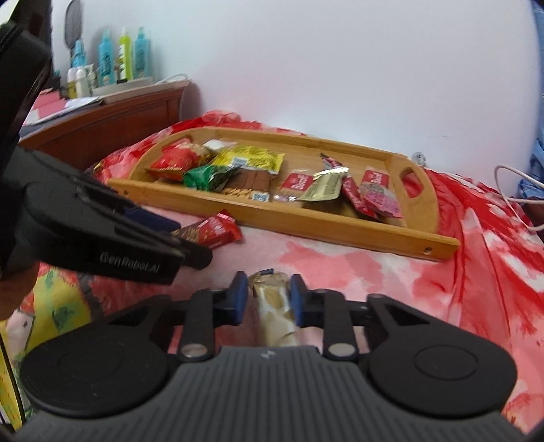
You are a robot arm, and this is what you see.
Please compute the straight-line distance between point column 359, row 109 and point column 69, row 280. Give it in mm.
about 617mm
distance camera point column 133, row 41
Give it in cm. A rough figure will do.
about 57cm
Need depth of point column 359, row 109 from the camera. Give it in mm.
about 533mm
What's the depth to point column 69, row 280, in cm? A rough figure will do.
about 17cm
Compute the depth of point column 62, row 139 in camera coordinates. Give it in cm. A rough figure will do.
about 35cm
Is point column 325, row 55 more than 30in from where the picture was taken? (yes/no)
no
